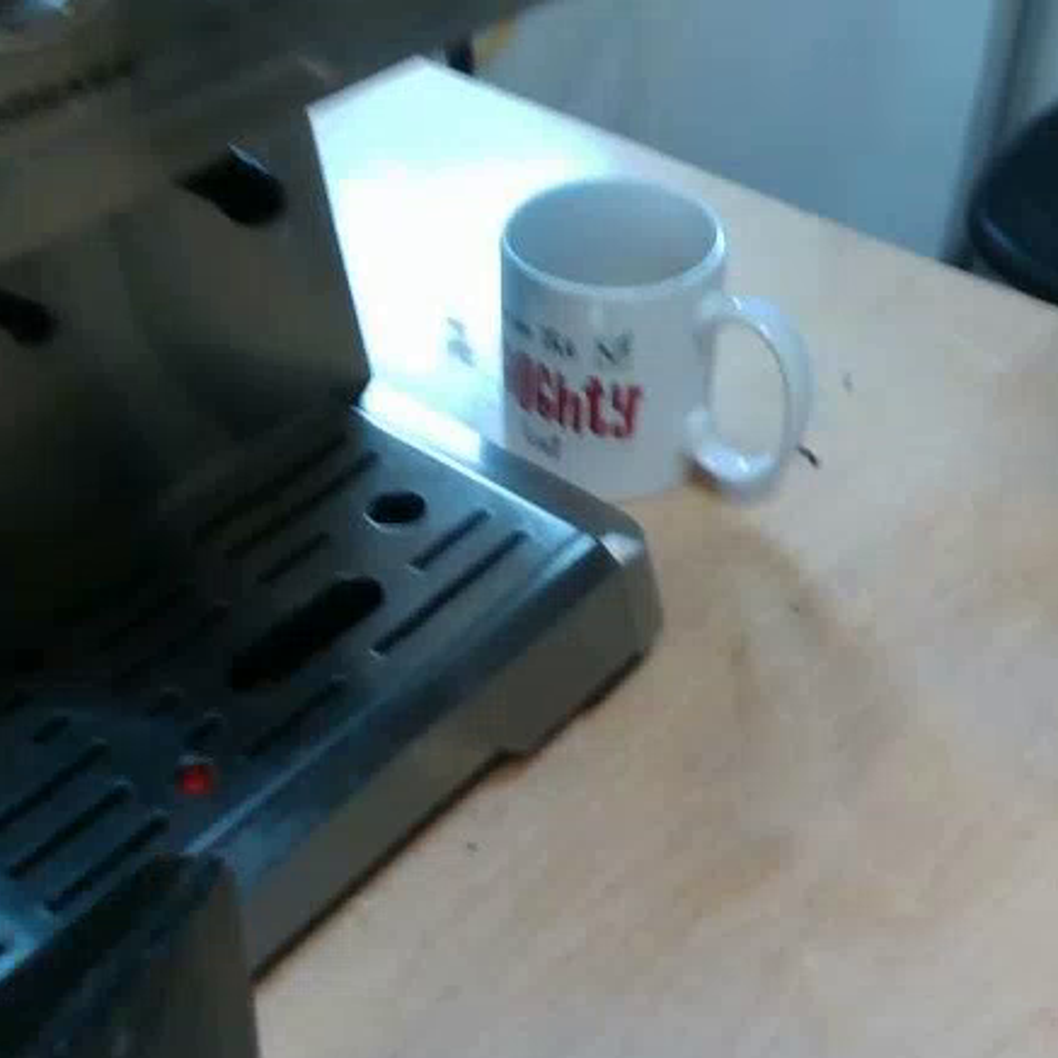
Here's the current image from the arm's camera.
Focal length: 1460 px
Am I right that the mug is wider than 50 mm? (yes/no) yes
Report the depth value at the espresso machine. [mm] Answer in a sentence. Along the camera's viewing axis, the espresso machine is 406 mm out.
Which one is more distant from the lens: the drip tray or the mug? Answer in a sentence. When the drip tray and the mug are compared by camera distance, the farther is the mug.
How far apart, point to point, are the espresso machine at (x=88, y=364) and the table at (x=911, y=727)? [mm] Answer in a sentence. The actual distance between the espresso machine and the table is close to 273 mm.
